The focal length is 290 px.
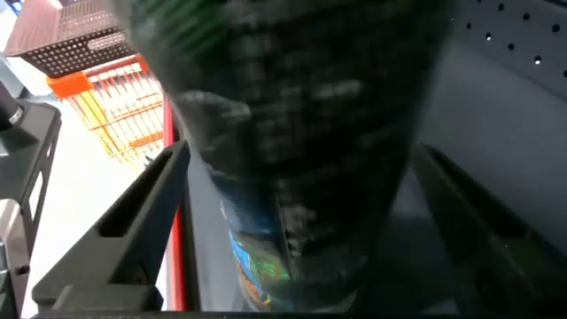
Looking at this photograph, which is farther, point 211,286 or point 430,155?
point 211,286

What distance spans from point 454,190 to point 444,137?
0.146 metres

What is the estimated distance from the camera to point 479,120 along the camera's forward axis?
227 mm

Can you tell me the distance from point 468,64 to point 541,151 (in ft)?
0.362

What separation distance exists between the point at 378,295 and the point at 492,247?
0.291 feet

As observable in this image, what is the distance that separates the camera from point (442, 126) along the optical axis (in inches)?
8.93

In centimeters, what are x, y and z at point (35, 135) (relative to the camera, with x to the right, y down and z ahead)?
(-36.8, -3.3, 42.7)

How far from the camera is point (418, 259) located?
0.520ft

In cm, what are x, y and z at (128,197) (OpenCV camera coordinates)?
(-4.6, 1.2, 8.6)

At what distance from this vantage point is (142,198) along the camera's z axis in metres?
0.090

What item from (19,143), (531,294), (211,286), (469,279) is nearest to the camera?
(531,294)

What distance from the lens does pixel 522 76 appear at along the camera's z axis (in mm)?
232

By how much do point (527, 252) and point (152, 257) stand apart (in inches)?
3.93

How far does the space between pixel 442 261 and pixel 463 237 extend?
8.3 centimetres

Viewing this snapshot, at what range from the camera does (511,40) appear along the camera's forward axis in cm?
23.5

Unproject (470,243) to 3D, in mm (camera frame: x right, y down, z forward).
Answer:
(54, 25, 83)

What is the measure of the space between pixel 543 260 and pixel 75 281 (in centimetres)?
10.8

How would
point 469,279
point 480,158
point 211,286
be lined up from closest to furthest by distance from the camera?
point 469,279
point 211,286
point 480,158

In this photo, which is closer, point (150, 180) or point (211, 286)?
point (150, 180)

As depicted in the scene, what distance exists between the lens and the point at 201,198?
7.83 inches

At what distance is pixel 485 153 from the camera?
204 millimetres

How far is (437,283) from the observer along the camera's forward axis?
0.149m
